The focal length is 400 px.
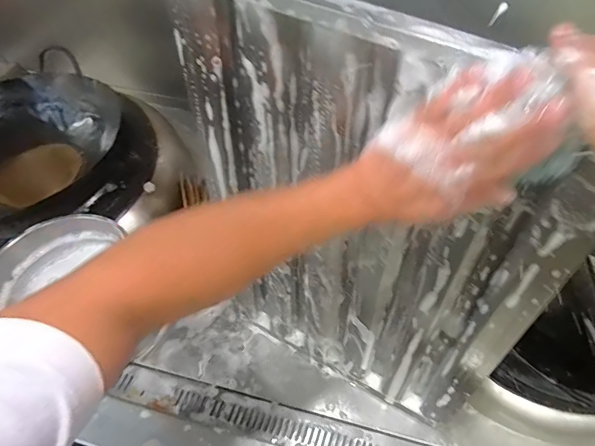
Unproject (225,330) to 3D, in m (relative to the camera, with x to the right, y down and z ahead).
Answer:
(-0.139, 0.220, 0.819)

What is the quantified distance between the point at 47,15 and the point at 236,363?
1.239 metres

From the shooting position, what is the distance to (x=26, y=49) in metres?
1.431

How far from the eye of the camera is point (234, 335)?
0.809 m

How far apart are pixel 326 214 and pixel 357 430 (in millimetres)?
503

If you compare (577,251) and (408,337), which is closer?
(577,251)

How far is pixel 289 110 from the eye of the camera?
0.459m

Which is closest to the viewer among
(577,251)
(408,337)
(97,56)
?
(577,251)

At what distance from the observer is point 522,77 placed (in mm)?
262

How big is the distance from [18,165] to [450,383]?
1.016 metres

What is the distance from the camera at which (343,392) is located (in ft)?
2.382

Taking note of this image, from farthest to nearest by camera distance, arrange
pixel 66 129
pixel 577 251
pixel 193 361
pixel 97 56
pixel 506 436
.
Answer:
1. pixel 97 56
2. pixel 66 129
3. pixel 193 361
4. pixel 506 436
5. pixel 577 251

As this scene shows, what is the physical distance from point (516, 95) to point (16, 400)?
0.360 meters

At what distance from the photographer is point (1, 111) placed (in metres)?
0.992

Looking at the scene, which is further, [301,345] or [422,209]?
[301,345]

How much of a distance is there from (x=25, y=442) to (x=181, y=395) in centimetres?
55.2

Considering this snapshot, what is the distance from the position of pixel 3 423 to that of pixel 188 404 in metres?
0.554

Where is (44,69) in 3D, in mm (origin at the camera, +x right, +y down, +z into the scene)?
(-546, -333, 993)

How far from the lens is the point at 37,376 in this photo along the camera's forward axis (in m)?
0.249

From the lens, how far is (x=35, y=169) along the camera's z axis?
100.2cm

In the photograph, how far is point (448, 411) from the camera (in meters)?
0.607

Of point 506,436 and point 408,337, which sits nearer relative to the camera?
point 408,337

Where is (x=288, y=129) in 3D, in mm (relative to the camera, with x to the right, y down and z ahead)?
(-7, -105, 475)
